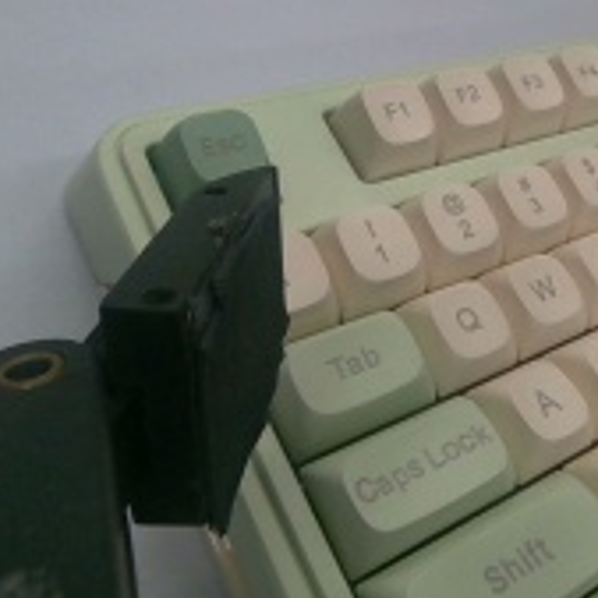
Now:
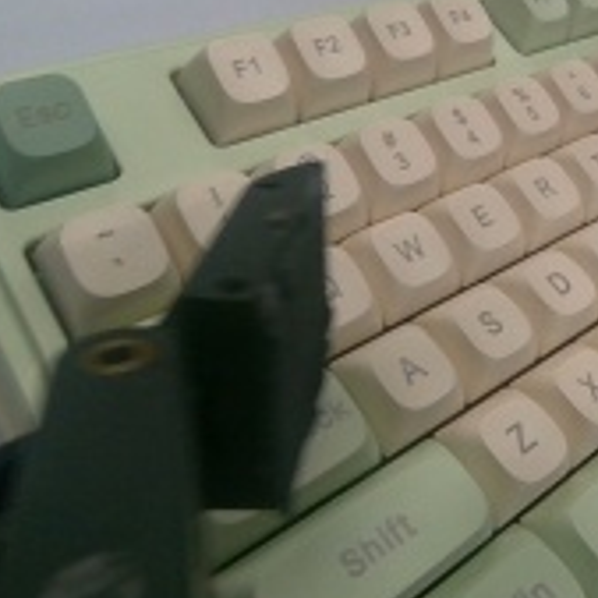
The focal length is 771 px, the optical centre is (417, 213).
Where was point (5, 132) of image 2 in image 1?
[190, 159]
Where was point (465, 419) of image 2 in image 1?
[595, 454]
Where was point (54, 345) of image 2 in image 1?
hidden
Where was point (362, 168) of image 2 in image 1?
[500, 209]
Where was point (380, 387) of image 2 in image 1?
[518, 416]
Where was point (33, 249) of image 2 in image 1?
hidden
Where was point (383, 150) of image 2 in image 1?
[519, 194]
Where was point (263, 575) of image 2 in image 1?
[414, 582]
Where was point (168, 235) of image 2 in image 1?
[329, 261]
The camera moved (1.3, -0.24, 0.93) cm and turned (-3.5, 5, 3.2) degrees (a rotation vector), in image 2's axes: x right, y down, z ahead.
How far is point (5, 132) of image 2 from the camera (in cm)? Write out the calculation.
In image 1: (190, 159)
Lens distortion: small
With the camera's turn undone = (190, 159) rotated by (3.5, -5, -3.2) degrees = (109, 124)
Parallax in x = 109 - 5 = 104 px
Pixels from centre = 109 - 417 = -308 px
Depth = (focal length * move right - pixels from centre * move ahead) / parallax = (771 * 1.3 - (-308) * 0.93) / 104 = (1002.3 - (-286.44)) / 104 = 1288.74 / 104 = 12.4 cm
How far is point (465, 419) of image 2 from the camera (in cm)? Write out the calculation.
In image 1: (595, 454)
Lens distortion: small
With the camera's turn undone = (595, 454) rotated by (3.5, -5, -3.2) degrees = (534, 392)
Parallax in x = 534 - 465 = 69 px
Pixels from centre = 534 - 417 = 117 px
Depth = (focal length * move right - pixels from centre * move ahead) / parallax = (771 * 1.3 - 117 * 0.93) / 69 = (1002.3 - 108.81) / 69 = 893.49 / 69 = 12.9 cm
